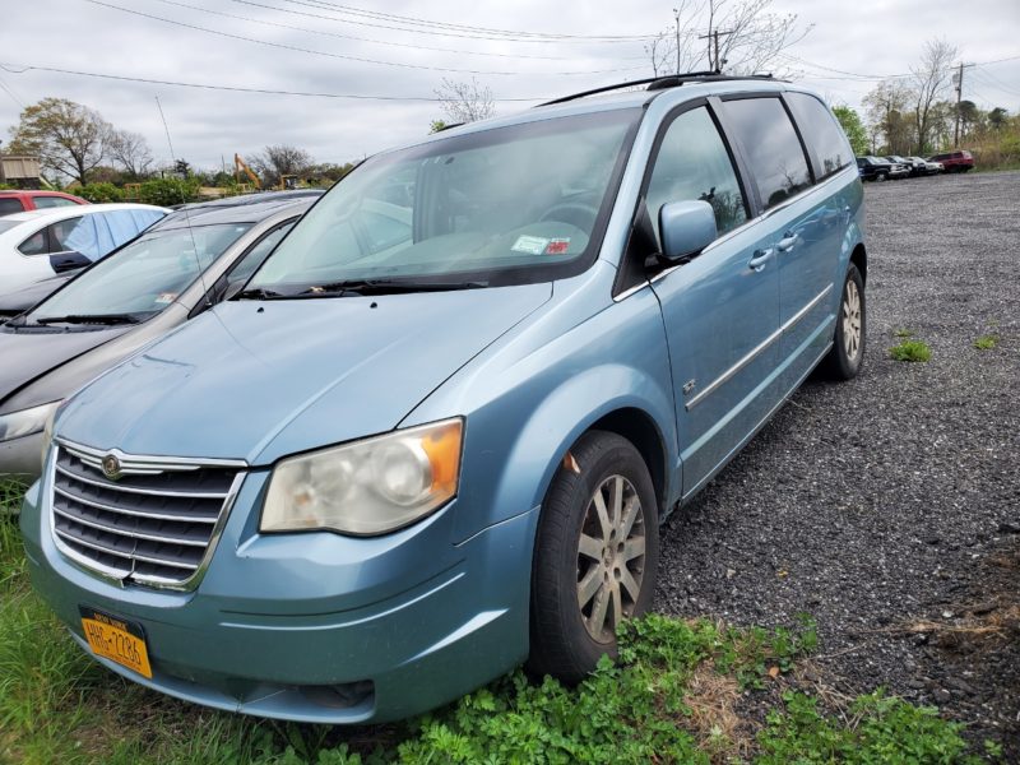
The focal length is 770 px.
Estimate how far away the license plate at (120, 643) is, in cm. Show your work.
Edge pixels: (81, 608), (152, 677)
True size ≈ 25.1 cm
Size in pixels = √((152 − 81)² + (677 − 608)²) = 99 px
Distance from the camera = focal length × true size ÷ size in pixels = 770 × 25.1 ÷ 99 = 195.2 cm
